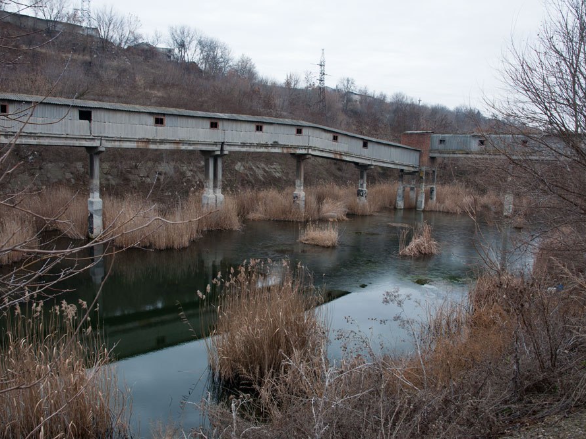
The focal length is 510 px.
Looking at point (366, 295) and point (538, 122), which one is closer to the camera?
point (538, 122)

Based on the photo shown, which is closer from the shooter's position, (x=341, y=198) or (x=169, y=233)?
(x=169, y=233)

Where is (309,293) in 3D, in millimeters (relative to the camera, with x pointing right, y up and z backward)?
(285, -1289, -8794)

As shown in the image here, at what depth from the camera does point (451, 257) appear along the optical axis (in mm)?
15340

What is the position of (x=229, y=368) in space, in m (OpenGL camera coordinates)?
(-0.85, -2.00, -6.77)

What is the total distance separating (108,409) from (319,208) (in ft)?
54.6

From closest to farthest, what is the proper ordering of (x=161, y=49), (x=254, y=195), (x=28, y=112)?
1. (x=28, y=112)
2. (x=254, y=195)
3. (x=161, y=49)

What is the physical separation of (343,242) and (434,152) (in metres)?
11.5

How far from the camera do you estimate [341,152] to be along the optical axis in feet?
73.5

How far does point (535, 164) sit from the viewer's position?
8218mm

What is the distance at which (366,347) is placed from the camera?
620 centimetres

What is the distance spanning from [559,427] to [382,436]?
1.54m

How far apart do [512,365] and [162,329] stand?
627 cm

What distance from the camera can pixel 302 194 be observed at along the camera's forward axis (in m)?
21.2

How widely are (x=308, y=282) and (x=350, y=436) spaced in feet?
23.8

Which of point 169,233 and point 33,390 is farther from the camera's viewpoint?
point 169,233

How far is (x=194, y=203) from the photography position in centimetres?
1819

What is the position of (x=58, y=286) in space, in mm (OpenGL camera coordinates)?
(-4998, -1432, -10753)

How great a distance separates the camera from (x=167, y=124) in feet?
55.6

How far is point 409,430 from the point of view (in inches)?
148

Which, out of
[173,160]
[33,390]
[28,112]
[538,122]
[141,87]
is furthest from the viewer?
[141,87]

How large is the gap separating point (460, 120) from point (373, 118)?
17.3 m

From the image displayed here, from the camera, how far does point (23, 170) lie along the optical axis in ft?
70.2
